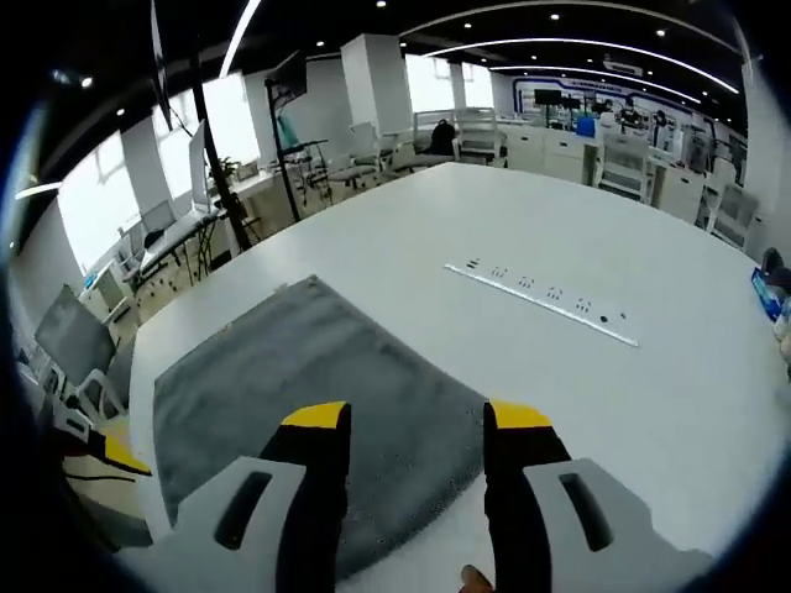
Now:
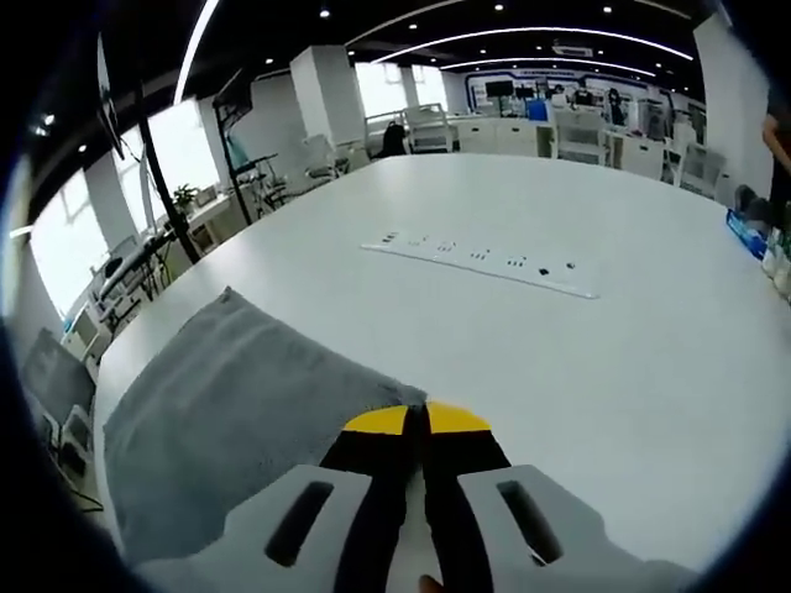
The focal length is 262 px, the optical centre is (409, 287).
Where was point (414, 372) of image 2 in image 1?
[508, 395]
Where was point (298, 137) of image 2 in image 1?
[344, 123]
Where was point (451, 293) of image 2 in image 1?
[533, 328]
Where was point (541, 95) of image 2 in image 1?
[588, 109]
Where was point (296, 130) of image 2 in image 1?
[342, 115]
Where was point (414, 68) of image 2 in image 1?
[464, 66]
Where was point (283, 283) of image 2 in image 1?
[369, 292]
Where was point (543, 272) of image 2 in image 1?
[603, 319]
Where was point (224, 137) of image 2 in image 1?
[274, 117]
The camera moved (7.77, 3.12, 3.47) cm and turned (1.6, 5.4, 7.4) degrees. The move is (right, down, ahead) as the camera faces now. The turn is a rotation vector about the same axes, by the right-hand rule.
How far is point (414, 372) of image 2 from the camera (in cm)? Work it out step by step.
Same point in image 1: (508, 395)
Lens distortion: too large to triangulate
Estimated depth ≈ 18.0 cm
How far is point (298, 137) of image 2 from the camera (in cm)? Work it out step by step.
Same point in image 1: (344, 123)
Lens distortion: too large to triangulate
Estimated depth ≈ 404.8 cm
